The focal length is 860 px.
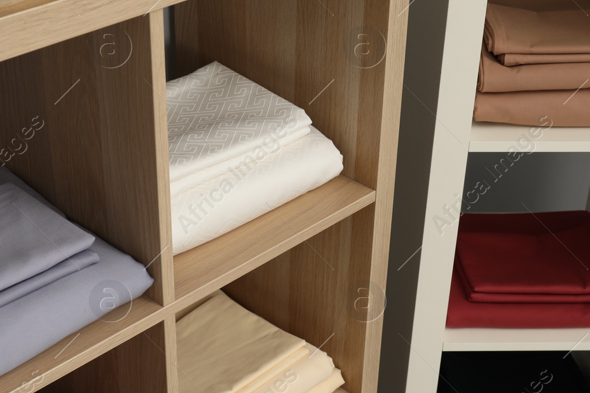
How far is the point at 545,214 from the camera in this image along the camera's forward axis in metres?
1.73

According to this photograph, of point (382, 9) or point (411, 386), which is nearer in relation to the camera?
point (382, 9)

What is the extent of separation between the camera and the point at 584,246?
5.32 ft

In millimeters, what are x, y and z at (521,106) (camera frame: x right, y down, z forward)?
(337, -134, 1302)

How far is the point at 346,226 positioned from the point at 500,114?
286 millimetres

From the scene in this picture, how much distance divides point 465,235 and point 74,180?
84cm

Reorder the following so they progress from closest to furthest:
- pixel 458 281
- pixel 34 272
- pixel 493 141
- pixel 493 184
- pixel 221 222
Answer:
pixel 34 272
pixel 221 222
pixel 493 141
pixel 458 281
pixel 493 184

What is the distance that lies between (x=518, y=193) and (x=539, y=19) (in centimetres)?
64

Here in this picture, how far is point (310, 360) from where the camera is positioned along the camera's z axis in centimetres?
137

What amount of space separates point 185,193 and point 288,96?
304mm

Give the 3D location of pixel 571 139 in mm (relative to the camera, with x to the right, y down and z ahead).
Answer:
(408, -84, 1297)

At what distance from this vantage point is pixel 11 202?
3.25ft

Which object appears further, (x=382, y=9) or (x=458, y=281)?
(x=458, y=281)

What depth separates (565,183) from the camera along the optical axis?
1916mm

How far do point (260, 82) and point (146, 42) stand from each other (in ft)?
1.62

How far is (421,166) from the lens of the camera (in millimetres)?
1388

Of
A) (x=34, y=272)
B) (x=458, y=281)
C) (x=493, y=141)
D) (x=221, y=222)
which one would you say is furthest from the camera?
(x=458, y=281)

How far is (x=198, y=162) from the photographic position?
42.3 inches

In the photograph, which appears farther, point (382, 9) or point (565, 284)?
point (565, 284)

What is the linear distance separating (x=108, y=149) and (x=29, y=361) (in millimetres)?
244

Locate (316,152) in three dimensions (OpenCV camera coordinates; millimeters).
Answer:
(29, -62, 1196)

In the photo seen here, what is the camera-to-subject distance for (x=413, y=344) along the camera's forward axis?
147cm

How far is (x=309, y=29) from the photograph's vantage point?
3.99ft
